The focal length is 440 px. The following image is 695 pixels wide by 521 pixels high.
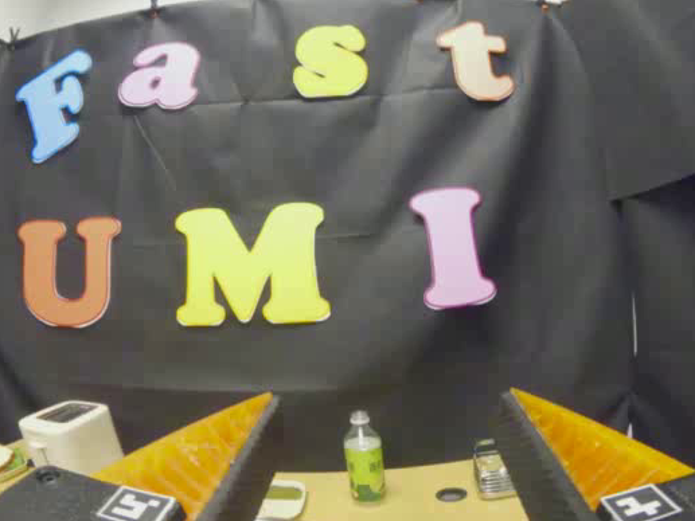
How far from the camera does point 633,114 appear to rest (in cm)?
80.2

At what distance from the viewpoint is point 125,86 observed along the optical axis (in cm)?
95.9

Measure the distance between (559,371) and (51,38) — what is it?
174.3 centimetres

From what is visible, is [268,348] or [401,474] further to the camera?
[268,348]

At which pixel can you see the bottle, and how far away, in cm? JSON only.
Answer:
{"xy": [362, 458], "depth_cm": 62.0}

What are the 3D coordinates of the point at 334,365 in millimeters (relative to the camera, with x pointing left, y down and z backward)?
(32, 261, -913)

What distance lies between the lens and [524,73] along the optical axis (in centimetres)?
100.5

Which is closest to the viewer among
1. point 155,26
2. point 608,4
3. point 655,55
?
point 655,55

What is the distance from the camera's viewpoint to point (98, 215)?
934 mm

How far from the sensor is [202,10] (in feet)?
3.400

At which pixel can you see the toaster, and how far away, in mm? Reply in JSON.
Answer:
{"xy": [71, 435], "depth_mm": 590}

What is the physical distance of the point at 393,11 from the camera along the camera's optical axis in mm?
1111

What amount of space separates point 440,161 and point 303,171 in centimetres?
33.4

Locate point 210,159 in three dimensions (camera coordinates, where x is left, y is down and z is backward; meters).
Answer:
(0.349, -0.283, -1.018)

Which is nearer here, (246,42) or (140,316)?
(140,316)

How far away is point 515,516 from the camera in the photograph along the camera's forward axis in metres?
0.529

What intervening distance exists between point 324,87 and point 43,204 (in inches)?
32.08

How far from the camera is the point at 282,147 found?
1029mm

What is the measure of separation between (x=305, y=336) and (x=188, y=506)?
869 millimetres
